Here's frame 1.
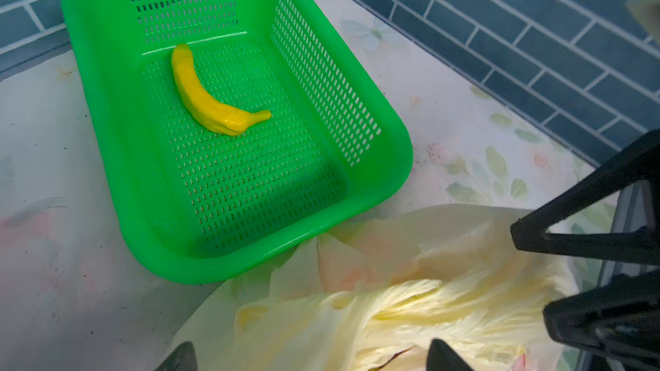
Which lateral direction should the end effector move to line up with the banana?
left
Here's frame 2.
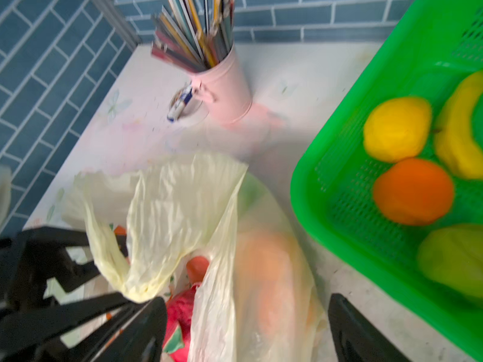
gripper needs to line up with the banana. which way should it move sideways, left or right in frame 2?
right
